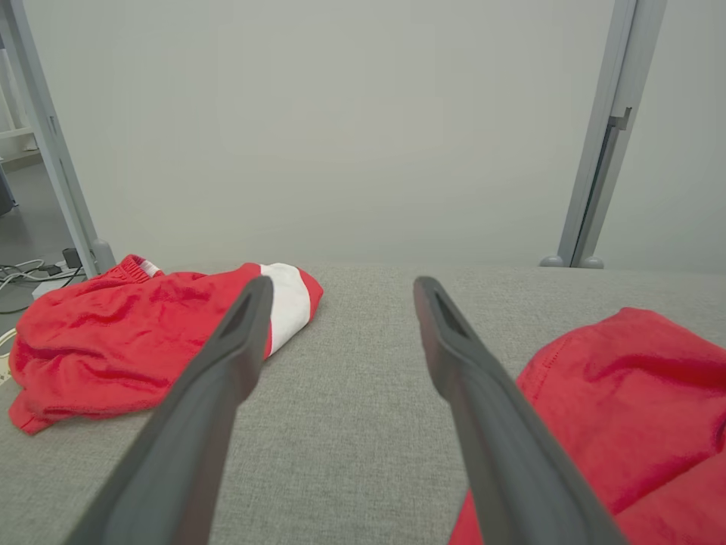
The estimated depth of the surface at <645, 81> from the camera is 0.545 m.
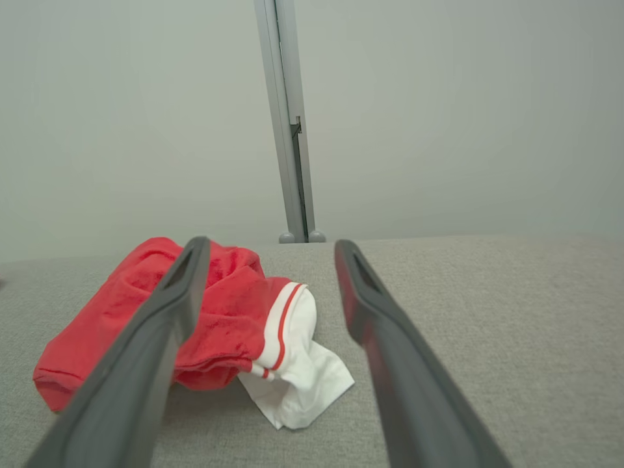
The estimated depth of the surface at <236, 215> from the camera is 0.736 m.
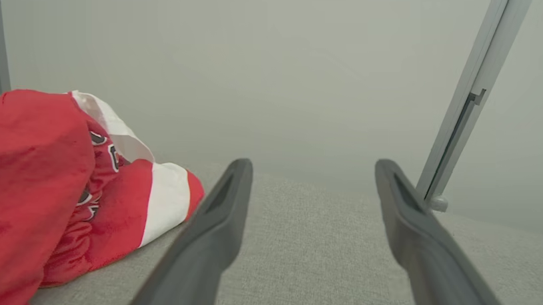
The estimated depth of the surface at <64, 132> from the camera is 0.250 m.
